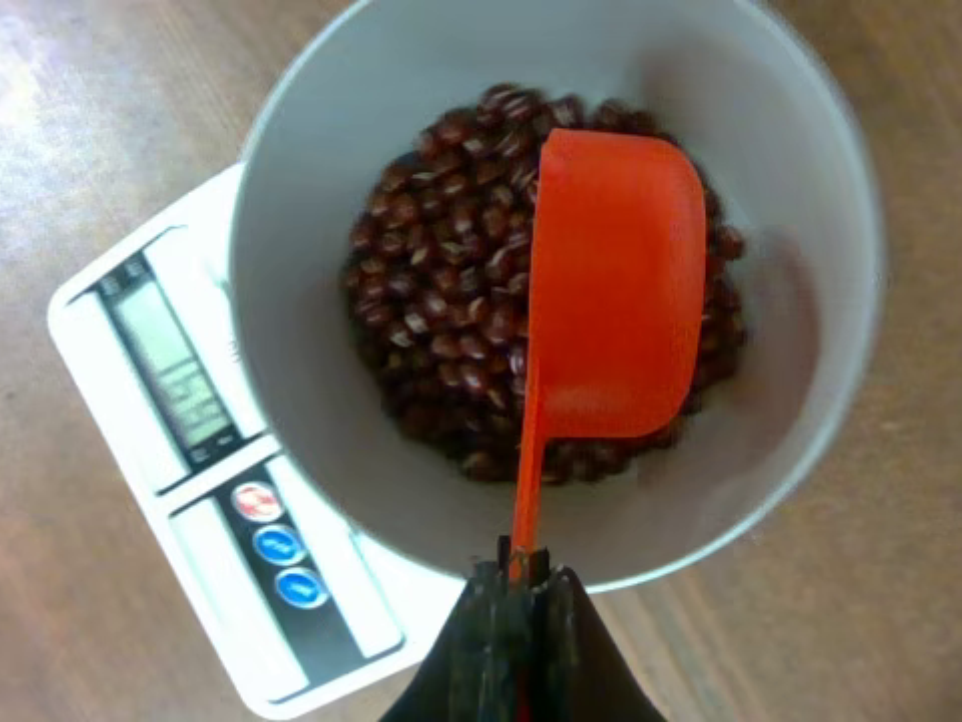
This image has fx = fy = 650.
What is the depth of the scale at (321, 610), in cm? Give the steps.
Physical size ≈ 15.2 cm
Edge pixels: (134, 232), (373, 680)
Size in pixels = √((373 - 134)² + (680 - 232)²) = 508 px
Distance = focal length · physical size / size in pixels = 650 · 15.2 / 508 = 19.4 cm
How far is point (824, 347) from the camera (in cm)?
12.2
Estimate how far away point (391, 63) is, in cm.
13.3
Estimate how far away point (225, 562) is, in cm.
19.8
